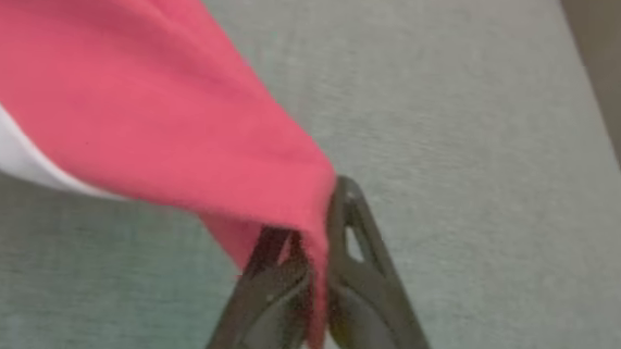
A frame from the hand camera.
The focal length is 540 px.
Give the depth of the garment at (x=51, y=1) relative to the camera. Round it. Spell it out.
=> thirteen centimetres
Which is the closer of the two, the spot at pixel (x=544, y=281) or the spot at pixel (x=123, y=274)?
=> the spot at pixel (x=123, y=274)
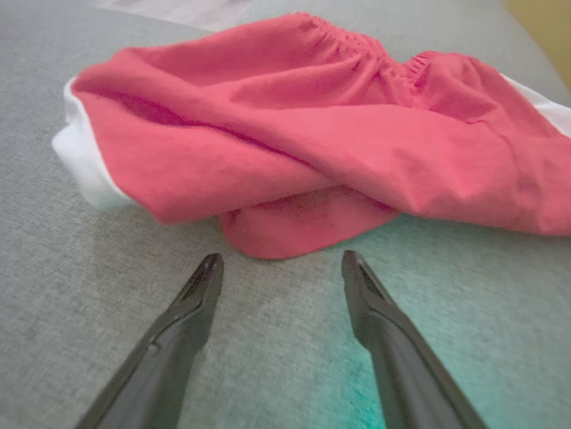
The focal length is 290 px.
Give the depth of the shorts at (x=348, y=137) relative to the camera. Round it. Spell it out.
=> eleven centimetres
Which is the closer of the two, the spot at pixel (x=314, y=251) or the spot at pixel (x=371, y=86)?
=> the spot at pixel (x=314, y=251)
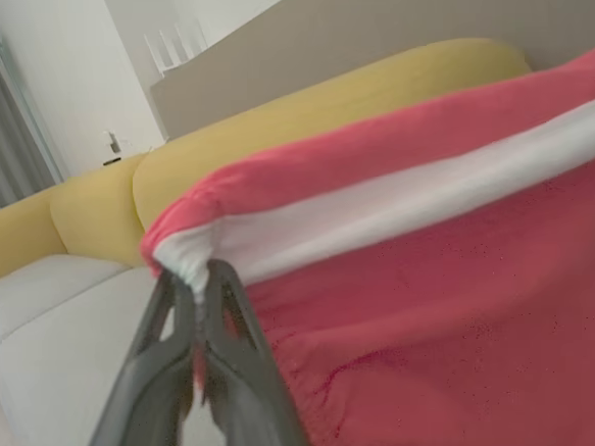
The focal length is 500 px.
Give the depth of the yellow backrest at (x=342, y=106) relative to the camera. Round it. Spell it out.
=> eighty-three centimetres
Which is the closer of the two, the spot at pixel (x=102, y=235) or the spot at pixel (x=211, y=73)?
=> the spot at pixel (x=211, y=73)
